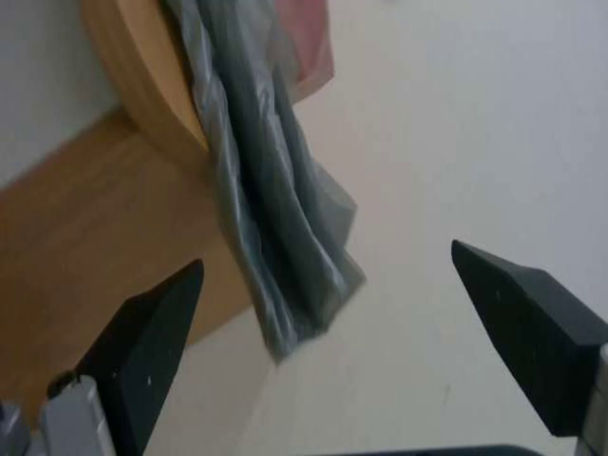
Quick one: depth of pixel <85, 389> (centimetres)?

It's 6.5 cm away.

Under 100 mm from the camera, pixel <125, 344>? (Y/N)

Y

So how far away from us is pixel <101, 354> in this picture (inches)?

3.0 in.

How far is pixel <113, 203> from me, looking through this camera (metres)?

Close to 0.126 m.

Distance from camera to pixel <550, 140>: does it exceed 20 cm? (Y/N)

Y

